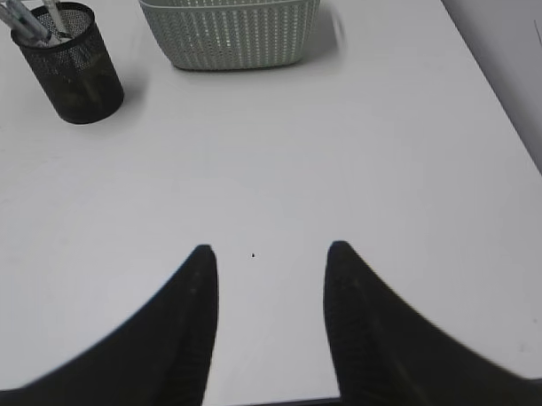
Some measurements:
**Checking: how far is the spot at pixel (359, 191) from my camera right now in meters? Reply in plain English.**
About 0.399 metres.

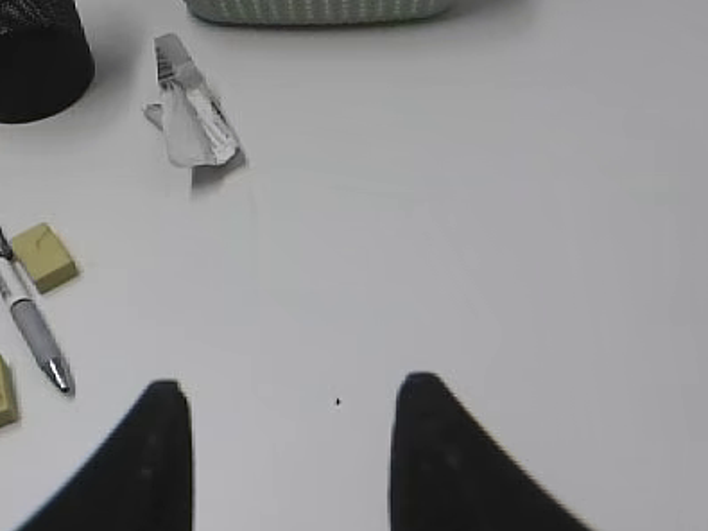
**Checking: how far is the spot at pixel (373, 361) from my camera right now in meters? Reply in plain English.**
About 0.377 metres.

